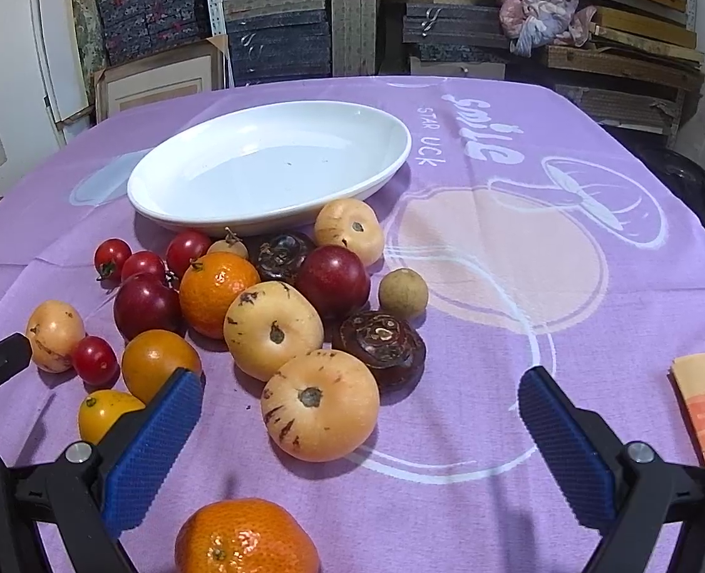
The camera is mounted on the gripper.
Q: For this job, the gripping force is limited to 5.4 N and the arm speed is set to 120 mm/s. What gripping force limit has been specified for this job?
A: 5.4 N
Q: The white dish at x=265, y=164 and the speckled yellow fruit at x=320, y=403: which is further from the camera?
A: The white dish.
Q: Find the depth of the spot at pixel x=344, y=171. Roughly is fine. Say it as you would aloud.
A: Thirty-three centimetres.
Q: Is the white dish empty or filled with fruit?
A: Empty of fruit
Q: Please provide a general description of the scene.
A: A table with a printed purple covering holds a white oval dish and a cluster of round fruits in red, orange, tan and dark brown. Two gripper fingers with blue pads extend into the foreground. Stacked items and framed pieces are visible in the background.
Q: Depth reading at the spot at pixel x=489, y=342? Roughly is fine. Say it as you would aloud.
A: Nineteen centimetres.
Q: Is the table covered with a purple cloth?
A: Yes, it is.
